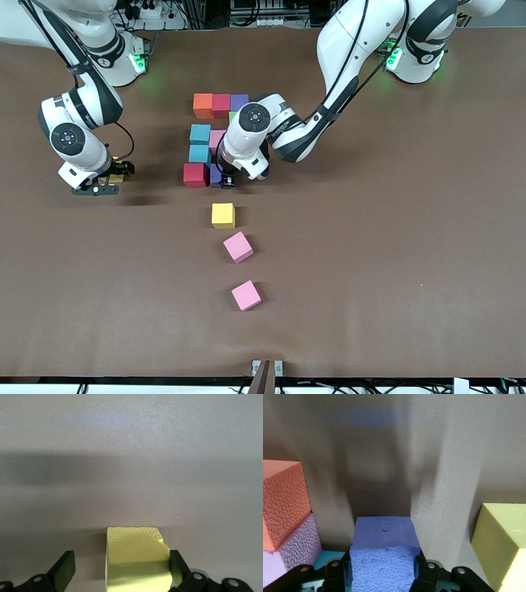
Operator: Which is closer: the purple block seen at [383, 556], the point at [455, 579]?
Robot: The point at [455, 579]
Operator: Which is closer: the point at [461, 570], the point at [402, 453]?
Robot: The point at [461, 570]
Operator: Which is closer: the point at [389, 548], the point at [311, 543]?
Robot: The point at [389, 548]
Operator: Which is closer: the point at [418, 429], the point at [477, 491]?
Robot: The point at [418, 429]
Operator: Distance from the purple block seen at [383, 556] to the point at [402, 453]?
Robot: About 90 millimeters
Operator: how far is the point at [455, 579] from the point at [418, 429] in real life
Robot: About 118 millimeters
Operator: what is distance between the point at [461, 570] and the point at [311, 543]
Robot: About 160 millimeters
